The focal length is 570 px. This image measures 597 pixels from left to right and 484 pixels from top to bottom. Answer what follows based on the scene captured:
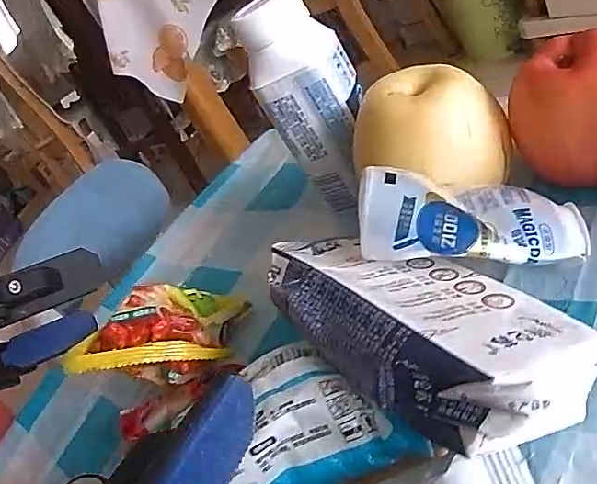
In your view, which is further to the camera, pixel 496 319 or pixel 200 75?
pixel 200 75

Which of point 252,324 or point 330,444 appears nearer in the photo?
point 330,444

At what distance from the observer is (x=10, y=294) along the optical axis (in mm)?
194

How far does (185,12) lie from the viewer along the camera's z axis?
1.296 m

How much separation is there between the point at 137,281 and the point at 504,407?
0.341m

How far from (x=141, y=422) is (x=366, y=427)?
13.1 cm

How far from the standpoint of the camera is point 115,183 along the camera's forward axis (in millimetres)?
763

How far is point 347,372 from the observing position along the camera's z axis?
0.178 meters

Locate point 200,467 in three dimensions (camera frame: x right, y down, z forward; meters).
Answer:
(-0.020, 0.040, 0.096)

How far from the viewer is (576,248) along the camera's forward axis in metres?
0.197

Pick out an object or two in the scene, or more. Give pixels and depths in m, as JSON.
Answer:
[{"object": "dark blue carton", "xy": [439, 346], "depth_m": 0.148}, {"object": "yellow bag", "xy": [158, 332], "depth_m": 0.256}, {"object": "small Magicday pouch", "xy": [466, 222], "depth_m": 0.195}, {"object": "red apple", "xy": [586, 107], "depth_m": 0.206}, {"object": "blue-white pouch", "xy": [310, 438], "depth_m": 0.179}]

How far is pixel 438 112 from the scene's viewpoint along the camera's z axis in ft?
0.778

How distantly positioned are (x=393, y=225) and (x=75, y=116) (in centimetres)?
180.2

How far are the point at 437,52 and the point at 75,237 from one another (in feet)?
4.165

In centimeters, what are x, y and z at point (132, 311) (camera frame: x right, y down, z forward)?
(-8.1, 3.3, 26.3)

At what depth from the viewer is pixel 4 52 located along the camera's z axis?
158.3 cm

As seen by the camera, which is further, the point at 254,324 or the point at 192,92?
the point at 192,92

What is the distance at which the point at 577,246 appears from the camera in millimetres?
197
